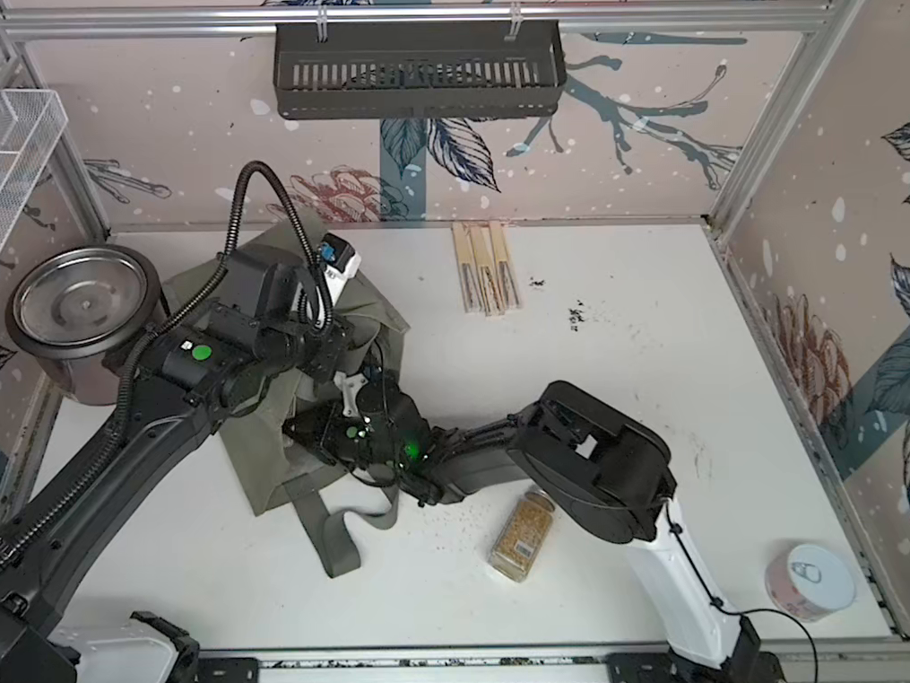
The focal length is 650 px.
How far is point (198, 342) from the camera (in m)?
0.548
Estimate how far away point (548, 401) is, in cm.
62.2
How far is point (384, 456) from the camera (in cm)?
82.2
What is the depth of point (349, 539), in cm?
85.1
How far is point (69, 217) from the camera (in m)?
1.199
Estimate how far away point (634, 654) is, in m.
0.770
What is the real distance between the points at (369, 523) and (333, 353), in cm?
31.9
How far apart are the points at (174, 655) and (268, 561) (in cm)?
22.4
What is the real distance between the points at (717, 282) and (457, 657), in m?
0.774
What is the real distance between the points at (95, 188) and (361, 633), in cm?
88.6
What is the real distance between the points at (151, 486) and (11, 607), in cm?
11.8
